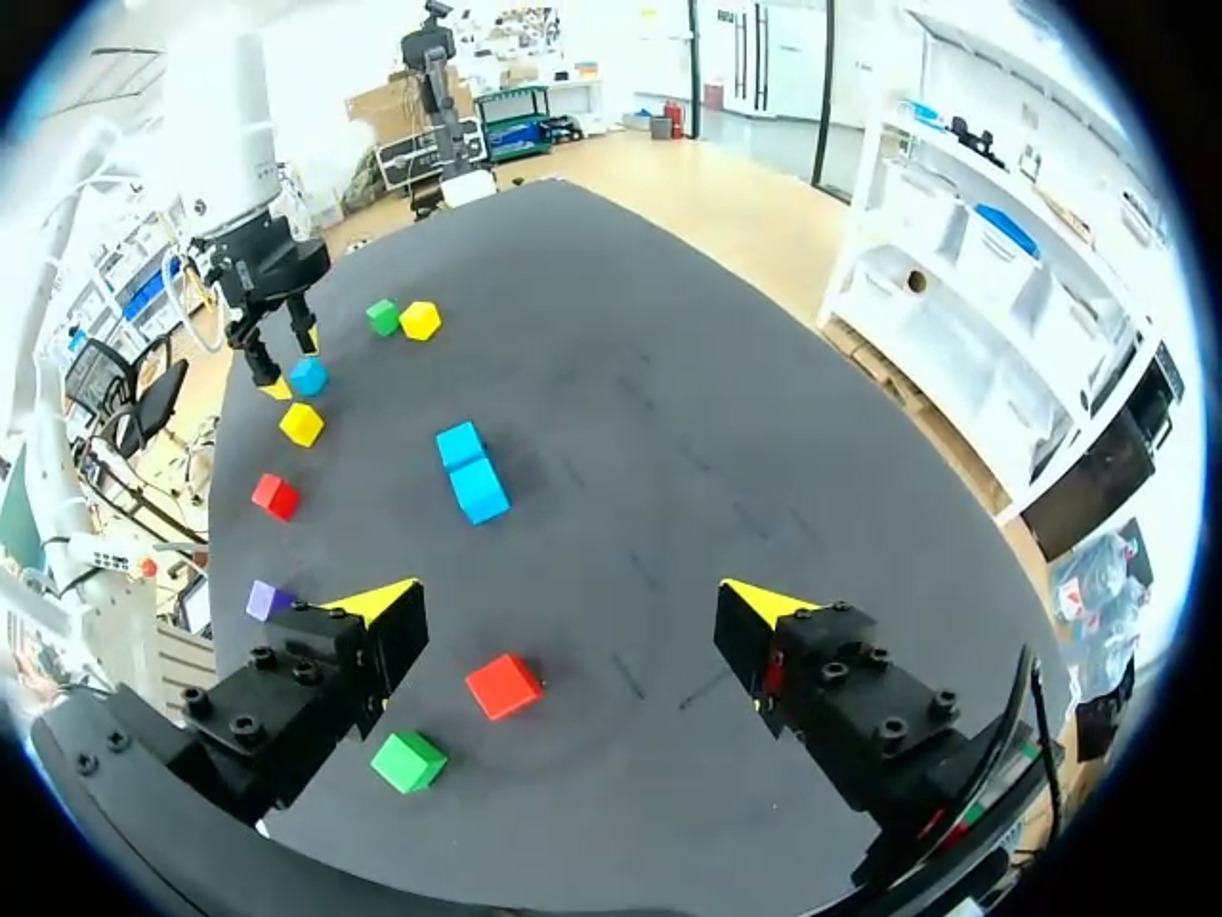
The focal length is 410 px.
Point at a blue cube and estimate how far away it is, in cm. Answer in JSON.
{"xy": [478, 488], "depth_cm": 26.5}
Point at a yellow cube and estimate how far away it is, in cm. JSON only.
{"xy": [302, 421], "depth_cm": 32.4}
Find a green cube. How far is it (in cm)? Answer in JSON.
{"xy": [409, 763], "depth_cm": 16.0}
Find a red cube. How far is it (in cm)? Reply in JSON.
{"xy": [503, 686], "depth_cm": 19.0}
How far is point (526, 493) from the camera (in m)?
0.294
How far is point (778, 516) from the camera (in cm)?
26.5
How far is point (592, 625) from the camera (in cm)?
23.6
